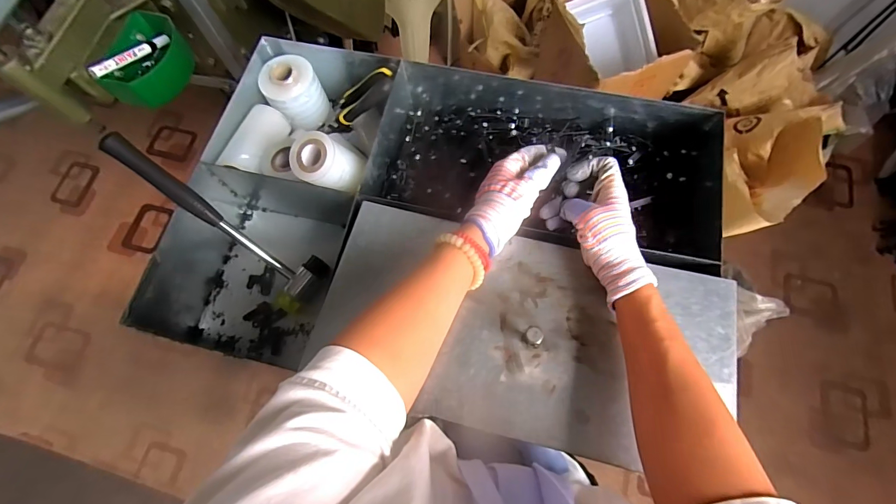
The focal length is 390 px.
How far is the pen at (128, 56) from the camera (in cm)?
61.4
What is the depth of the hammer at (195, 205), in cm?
47.0
